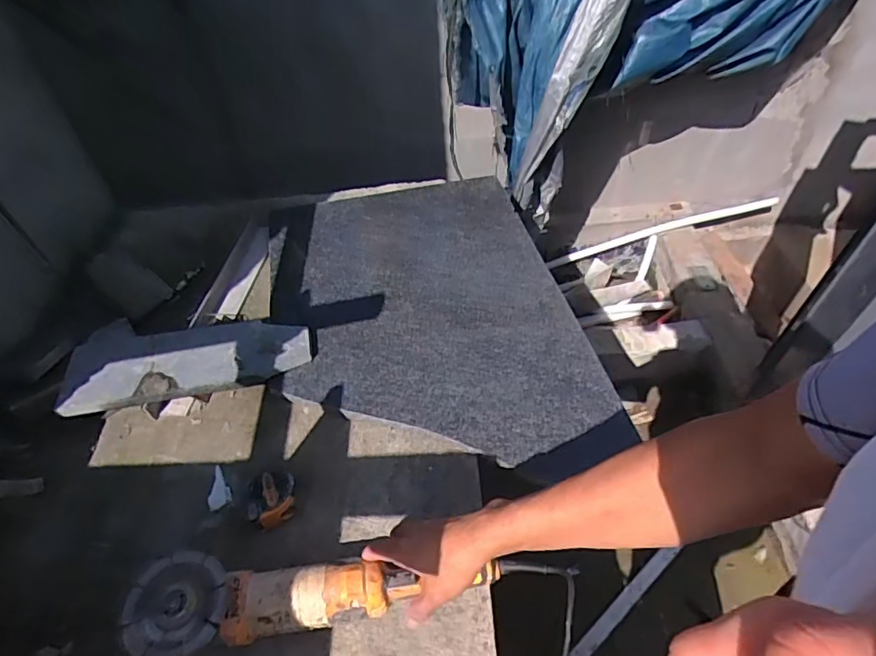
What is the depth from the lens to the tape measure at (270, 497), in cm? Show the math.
Edges: (268, 471), (268, 529)
Physical size across the line of sight ≈ 7.6 cm
Size in pixels = 529 - 471 = 58 px
Focal length ≈ 540 px
Depth = focal length * physical size / size in pixels = 540 * 7.6 / 58 = 70.8 cm
